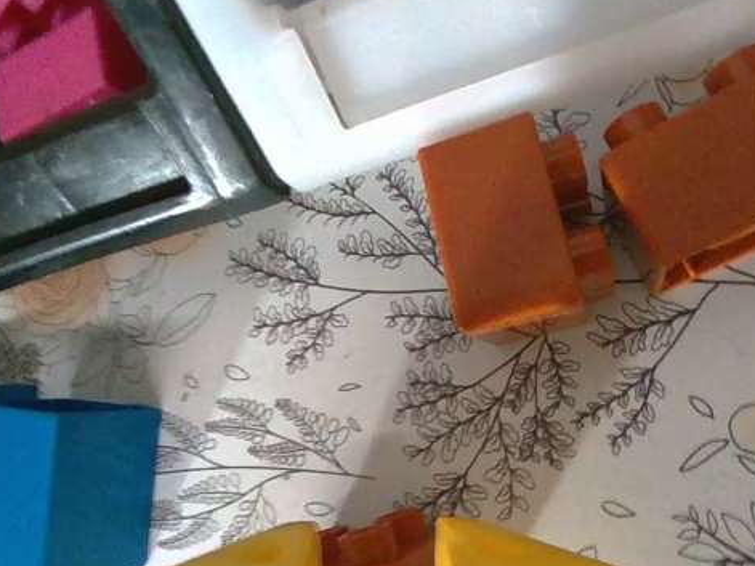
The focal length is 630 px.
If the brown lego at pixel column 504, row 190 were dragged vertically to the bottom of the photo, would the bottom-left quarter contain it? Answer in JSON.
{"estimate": "no"}
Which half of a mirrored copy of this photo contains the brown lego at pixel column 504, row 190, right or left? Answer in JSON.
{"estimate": "left"}
